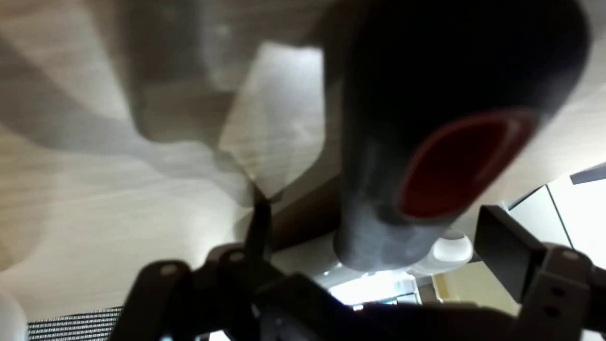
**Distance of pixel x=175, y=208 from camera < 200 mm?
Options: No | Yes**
Yes

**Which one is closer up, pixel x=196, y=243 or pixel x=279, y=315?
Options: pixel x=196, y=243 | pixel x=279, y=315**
pixel x=279, y=315

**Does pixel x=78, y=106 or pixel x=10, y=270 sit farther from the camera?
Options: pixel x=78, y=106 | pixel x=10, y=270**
pixel x=10, y=270

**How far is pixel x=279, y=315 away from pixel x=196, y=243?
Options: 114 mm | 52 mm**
114 mm

